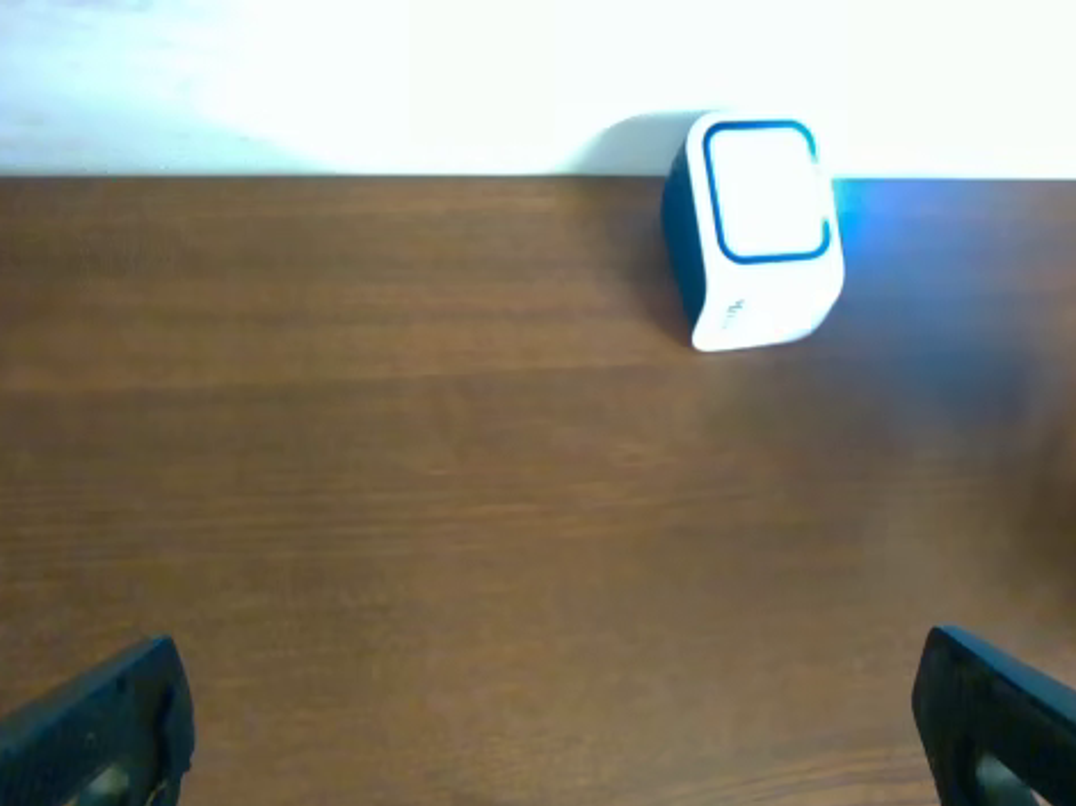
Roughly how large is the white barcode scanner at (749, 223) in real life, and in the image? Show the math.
True span ≈ 14.2 cm
Opposite edges: (734, 114), (767, 342)
Span in the image = √((767 − 734)² + (342 − 114)²) = 230 px
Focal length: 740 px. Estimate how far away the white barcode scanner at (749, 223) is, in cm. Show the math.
Depth = focal length × true span ÷ span in the image = 740 × 14.2 ÷ 230 = 45.7 cm
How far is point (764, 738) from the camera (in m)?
0.390
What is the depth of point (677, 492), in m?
0.441
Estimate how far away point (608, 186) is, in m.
0.529
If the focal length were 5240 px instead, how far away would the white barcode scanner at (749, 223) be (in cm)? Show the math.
Depth = focal length × true span ÷ span in the image = 5240 × 14.2 ÷ 230 = 323.5 cm
